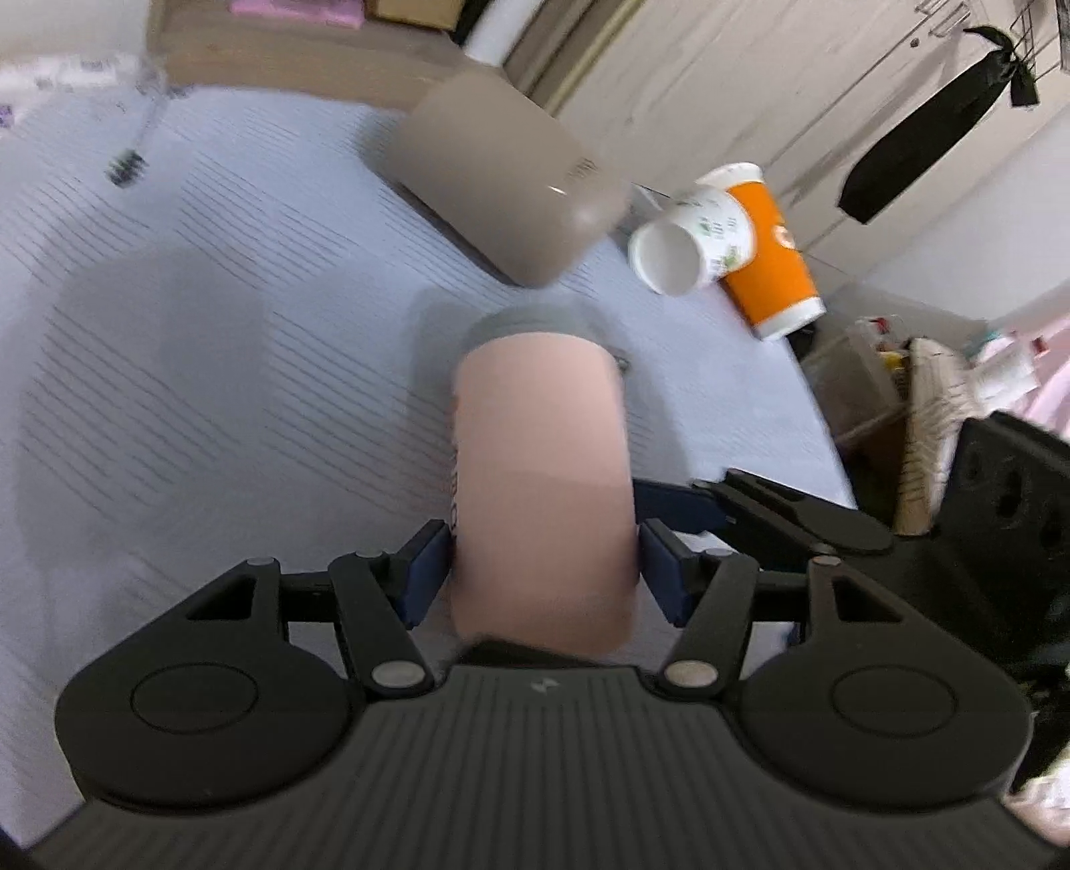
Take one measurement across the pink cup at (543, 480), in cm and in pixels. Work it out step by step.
Actual span ≈ 5.2 cm
Opposite edges: (453, 478), (632, 482)
Apparent span = sqrt((632 - 453)^2 + (482 - 478)^2) = 179 px
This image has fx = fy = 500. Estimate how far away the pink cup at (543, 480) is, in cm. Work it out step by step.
Depth = focal length * actual span / apparent span = 500 * 5.2 / 179 = 14.5 cm
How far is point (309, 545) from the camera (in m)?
0.14
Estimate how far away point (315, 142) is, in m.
0.22
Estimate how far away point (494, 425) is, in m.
0.14
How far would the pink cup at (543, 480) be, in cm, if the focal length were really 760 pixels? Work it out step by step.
Depth = focal length * actual span / apparent span = 760 * 5.2 / 179 = 22.1 cm
